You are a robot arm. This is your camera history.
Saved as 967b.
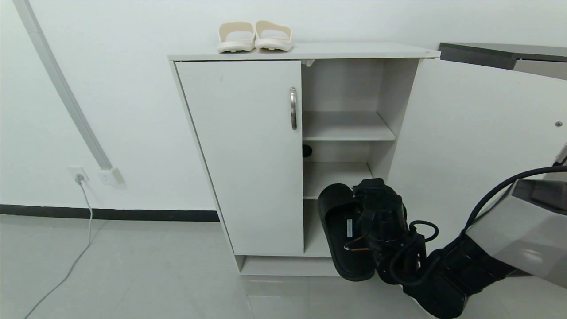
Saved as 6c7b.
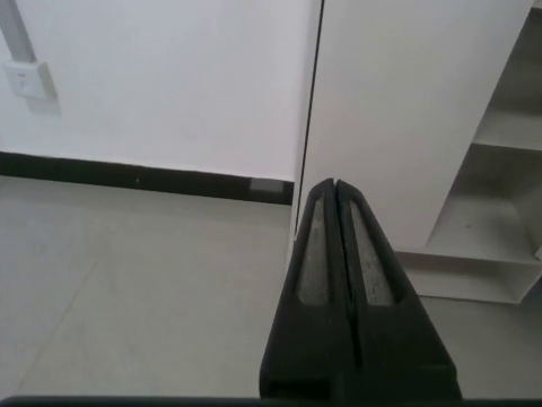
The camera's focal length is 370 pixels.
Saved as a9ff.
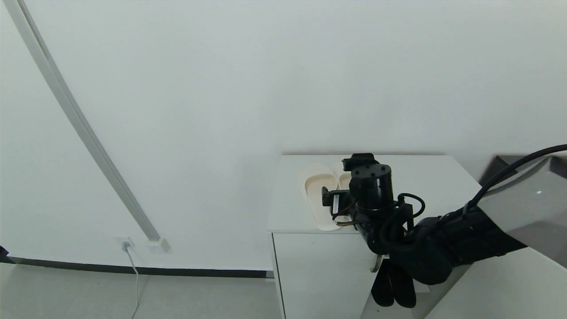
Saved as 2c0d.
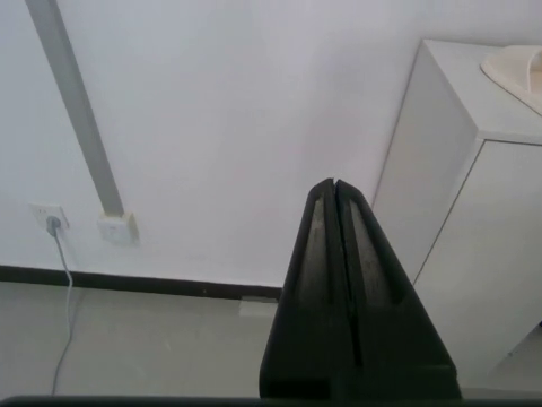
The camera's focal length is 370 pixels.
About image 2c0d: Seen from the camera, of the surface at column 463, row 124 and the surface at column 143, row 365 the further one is the surface at column 143, row 365.
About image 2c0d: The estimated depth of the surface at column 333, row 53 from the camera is 643 mm.
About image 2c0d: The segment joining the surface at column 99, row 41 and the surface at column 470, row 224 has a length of 667 mm.
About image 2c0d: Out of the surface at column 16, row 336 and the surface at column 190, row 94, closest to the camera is the surface at column 190, row 94.
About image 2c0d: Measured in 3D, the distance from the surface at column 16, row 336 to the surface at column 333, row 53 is 1074 mm.
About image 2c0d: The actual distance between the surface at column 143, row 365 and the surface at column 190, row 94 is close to 714 mm.
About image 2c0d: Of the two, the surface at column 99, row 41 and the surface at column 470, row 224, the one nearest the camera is the surface at column 470, row 224.
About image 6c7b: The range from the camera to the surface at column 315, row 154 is 592 mm.
